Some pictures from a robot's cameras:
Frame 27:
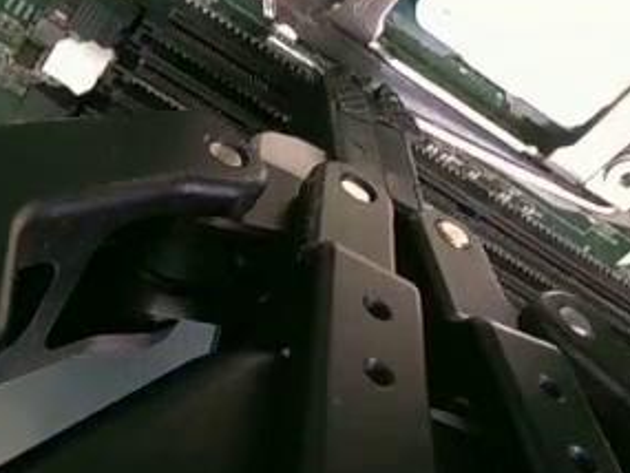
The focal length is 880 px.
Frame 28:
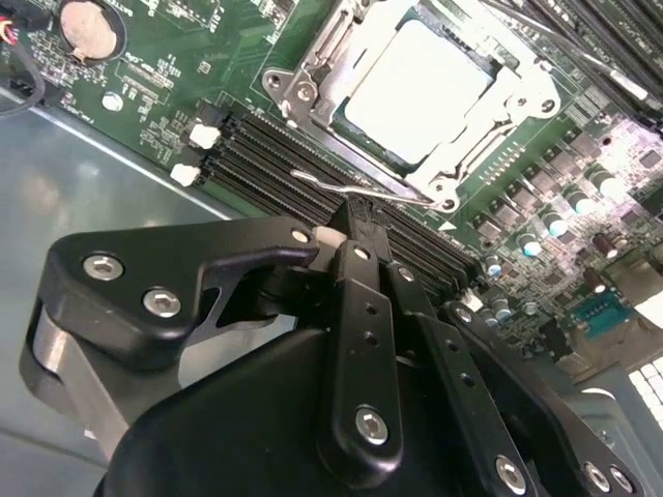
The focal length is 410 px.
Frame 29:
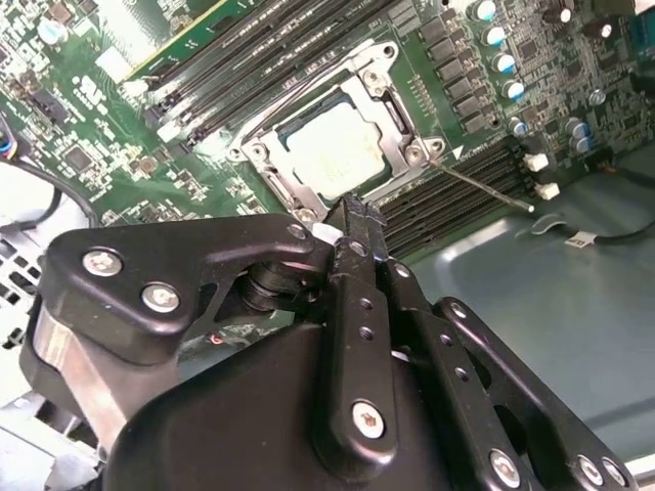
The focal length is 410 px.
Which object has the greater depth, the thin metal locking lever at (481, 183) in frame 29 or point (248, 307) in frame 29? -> The thin metal locking lever at (481, 183) in frame 29
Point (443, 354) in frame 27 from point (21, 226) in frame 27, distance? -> 5.1 centimetres
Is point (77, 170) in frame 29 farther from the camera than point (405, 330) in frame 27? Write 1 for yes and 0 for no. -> 1
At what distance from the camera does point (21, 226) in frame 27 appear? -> 8.2 centimetres
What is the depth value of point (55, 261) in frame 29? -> 6.5 centimetres
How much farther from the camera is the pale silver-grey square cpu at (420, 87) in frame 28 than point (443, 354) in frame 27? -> 4.7 centimetres
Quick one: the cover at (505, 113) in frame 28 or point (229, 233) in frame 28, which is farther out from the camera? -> The cover at (505, 113) in frame 28
